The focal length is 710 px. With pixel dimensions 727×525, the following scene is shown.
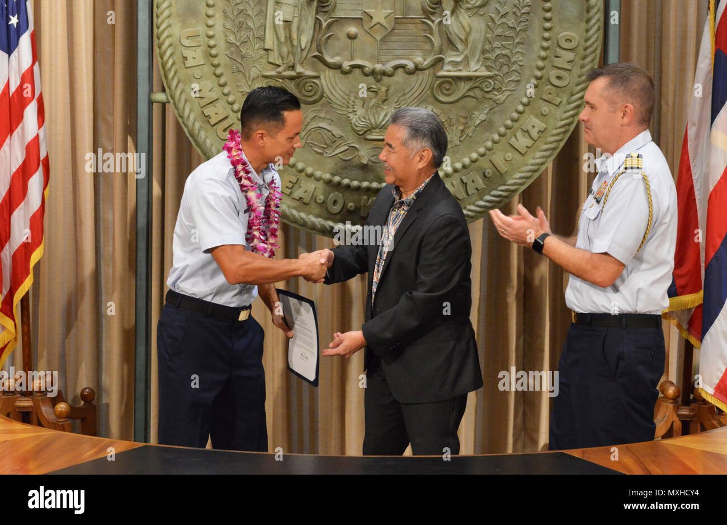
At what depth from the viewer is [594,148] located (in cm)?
324

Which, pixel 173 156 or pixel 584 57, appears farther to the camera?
pixel 173 156

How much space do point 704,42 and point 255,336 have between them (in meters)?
2.06

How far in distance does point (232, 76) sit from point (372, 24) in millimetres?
582

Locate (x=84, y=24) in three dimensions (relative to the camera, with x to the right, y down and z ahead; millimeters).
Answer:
(-1266, -1080, 3221)

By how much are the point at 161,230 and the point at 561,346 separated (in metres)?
1.96

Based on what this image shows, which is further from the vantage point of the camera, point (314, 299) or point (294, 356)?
point (314, 299)

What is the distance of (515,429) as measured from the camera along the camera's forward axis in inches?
132

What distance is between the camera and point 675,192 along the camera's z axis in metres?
2.24

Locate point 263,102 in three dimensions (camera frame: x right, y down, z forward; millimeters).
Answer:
(-344, -548, 2428)

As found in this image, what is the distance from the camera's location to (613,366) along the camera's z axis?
222cm

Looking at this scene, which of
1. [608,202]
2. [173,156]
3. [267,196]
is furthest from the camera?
[173,156]

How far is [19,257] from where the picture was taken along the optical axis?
291 centimetres

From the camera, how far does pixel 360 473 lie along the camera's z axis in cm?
151

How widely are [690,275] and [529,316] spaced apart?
0.78m

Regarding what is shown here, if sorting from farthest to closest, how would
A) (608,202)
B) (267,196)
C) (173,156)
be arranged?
(173,156) → (267,196) → (608,202)

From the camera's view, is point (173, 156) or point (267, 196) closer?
point (267, 196)

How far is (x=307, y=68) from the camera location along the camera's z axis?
2.81m

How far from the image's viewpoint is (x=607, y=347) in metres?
2.24

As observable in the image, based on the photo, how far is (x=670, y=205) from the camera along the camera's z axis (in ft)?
7.20

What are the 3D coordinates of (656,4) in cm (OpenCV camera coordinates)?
(131, -116, 318)

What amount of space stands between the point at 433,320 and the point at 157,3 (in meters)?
1.60

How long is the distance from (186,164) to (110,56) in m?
0.60
